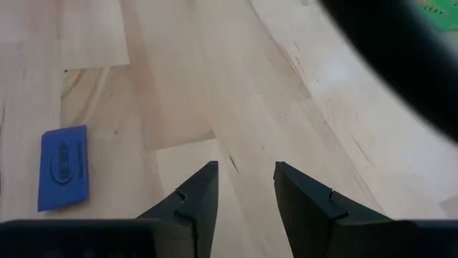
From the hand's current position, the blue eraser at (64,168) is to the left.
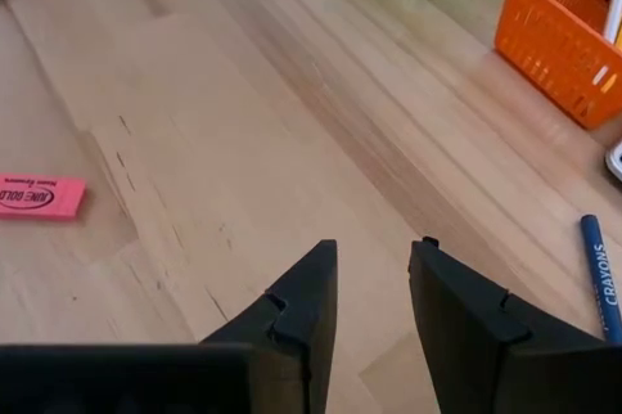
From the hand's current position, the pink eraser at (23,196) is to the left.
